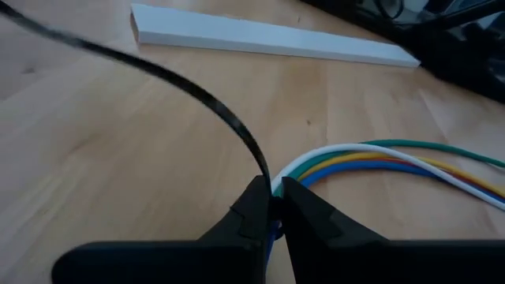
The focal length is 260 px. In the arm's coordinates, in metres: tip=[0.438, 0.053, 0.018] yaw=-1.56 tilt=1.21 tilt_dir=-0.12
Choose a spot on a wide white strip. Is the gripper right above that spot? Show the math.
Wide white strip: pixel (170, 27)
Spot straight below the gripper: (263, 211)
Offset right in the picture ≈ -0.080 m
Offset up in the picture ≈ 0.139 m
Picture right, in the arm's axes = (cos(yaw), sin(yaw)) = (cos(-1.56), sin(-1.56)) = (0.011, -1.000)
Picture up, in the arm's axes = (-sin(yaw), cos(yaw)) = (1.000, 0.011)
Move = offset right × picture right + offset up × picture up = -0.080 × (0.011, -1.000) + 0.139 × (1.000, 0.011) = (0.138, 0.082) m
New position = tip + move = (0.438, 0.053) + (0.138, 0.082) = (0.576, 0.135) m
Distance to move = √(0.138² + 0.082²) = 0.161 m
Lined up (within 0.02 m)? 0.161 ≥ 0.02, so no
